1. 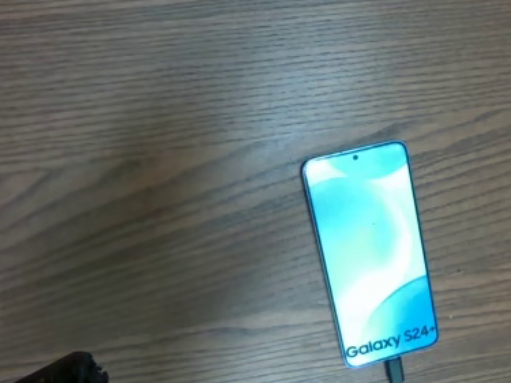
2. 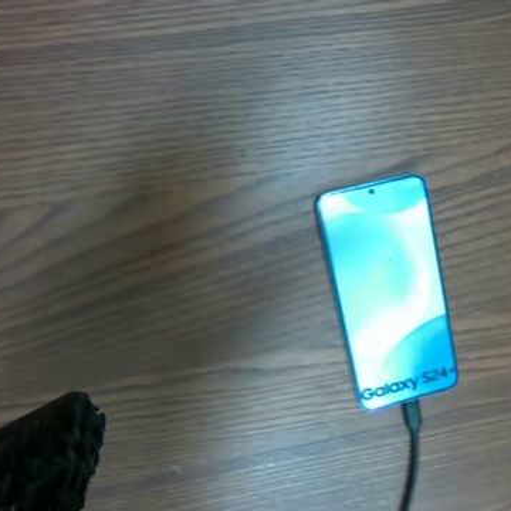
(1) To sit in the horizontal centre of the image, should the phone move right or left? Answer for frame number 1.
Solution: left
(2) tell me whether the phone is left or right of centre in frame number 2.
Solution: right
